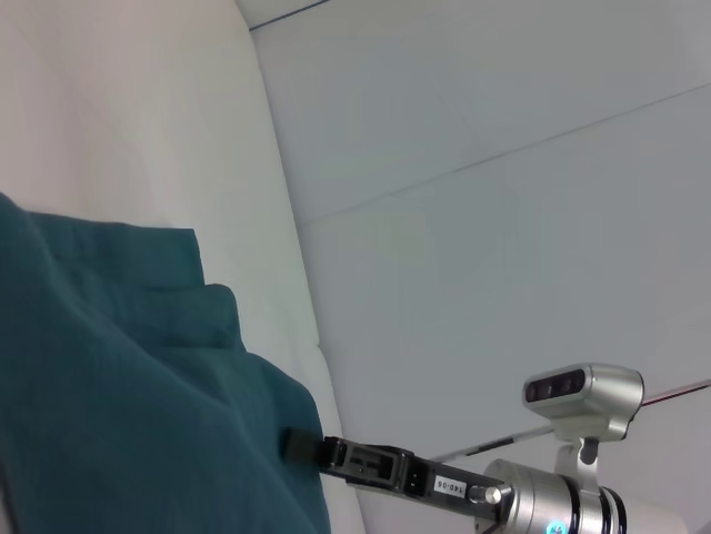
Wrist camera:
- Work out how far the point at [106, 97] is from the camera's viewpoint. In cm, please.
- 45.7 centimetres
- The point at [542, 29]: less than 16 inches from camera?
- nope
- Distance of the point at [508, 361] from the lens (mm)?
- 835 millimetres
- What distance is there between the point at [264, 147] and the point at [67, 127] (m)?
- 0.562 metres
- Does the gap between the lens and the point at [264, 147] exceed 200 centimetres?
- nope
